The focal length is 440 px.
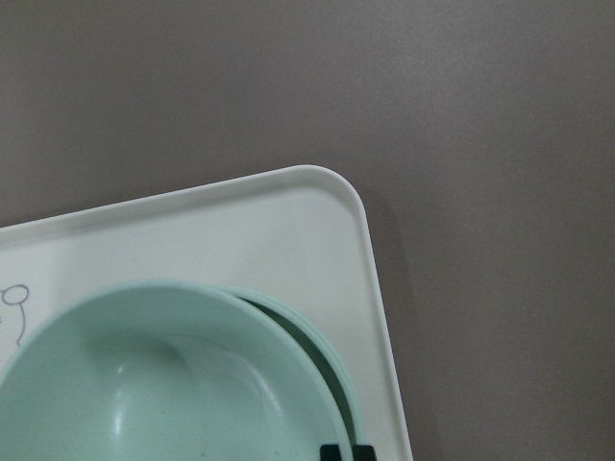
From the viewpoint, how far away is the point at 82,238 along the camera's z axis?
27.8cm

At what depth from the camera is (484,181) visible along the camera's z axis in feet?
0.822

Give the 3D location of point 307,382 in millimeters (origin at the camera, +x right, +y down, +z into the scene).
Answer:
(0, 71, 205)

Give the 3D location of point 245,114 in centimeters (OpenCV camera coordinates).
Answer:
(-3.9, -7.1, 27.4)

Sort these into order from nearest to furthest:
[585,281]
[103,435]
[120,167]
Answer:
[103,435] < [585,281] < [120,167]

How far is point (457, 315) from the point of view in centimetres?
24.5

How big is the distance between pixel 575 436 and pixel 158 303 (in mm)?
222

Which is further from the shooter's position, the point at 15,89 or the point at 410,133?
the point at 15,89

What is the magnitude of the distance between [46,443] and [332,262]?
16.1 centimetres

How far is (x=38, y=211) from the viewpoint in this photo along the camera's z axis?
28.7 centimetres

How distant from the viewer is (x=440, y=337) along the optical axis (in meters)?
0.245

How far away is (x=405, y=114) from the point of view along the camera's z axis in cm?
26.1

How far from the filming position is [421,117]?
25.9 cm

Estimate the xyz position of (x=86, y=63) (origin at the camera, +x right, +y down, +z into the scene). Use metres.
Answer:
(-0.147, -0.110, 0.294)

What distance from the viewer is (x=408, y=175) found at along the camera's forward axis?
0.257 meters

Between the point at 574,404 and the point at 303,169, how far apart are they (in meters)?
0.192

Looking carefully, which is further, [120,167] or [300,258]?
[120,167]

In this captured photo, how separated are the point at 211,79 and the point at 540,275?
0.225 meters

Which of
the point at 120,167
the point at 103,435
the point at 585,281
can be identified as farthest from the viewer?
the point at 120,167

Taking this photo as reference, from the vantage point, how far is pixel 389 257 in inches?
9.97

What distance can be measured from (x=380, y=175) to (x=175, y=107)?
0.136m

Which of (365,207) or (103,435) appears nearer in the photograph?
(103,435)

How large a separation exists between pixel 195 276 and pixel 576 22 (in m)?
0.264
